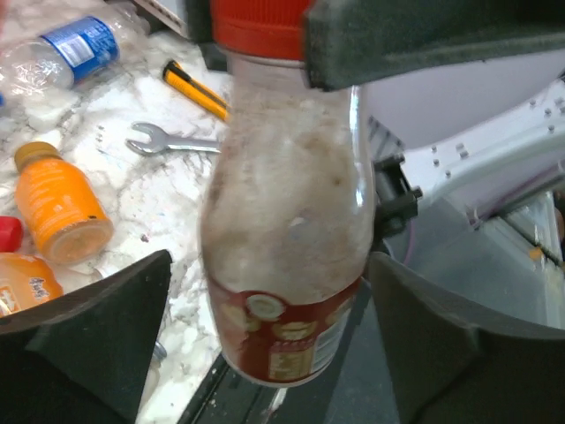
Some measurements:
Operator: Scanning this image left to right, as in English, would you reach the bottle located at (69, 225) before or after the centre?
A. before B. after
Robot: A
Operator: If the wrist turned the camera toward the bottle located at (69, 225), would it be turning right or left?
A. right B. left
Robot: B
